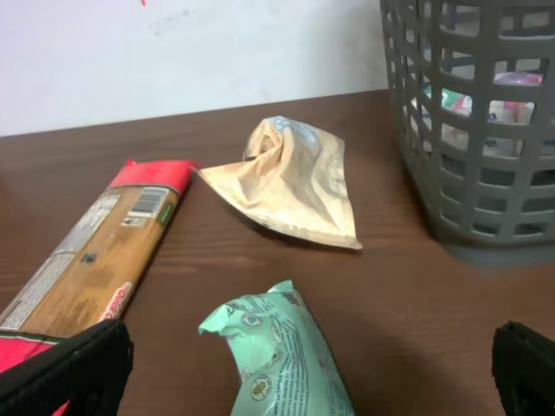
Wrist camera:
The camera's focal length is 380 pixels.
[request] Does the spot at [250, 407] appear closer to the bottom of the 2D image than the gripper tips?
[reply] Yes.
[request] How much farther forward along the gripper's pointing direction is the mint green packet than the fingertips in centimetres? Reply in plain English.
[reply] Only counting the approach direction, the mint green packet is forward of the fingertip plane by 10.6 cm.
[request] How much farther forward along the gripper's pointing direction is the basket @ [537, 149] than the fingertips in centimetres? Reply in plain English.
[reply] Only counting the approach direction, the basket is forward of the fingertip plane by 13.7 cm.
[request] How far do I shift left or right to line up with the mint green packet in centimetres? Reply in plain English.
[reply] The side-to-side move that centers the gripper on the mint green packet is 2.7 cm left.
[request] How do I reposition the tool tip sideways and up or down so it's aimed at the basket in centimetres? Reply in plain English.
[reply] To center the basket on the tool axis, the gripper moves 13.0 cm right and 0.9 cm up.
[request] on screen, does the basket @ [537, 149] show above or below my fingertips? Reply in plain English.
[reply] In the 2D image, the basket @ [537, 149] is above the fingertips.
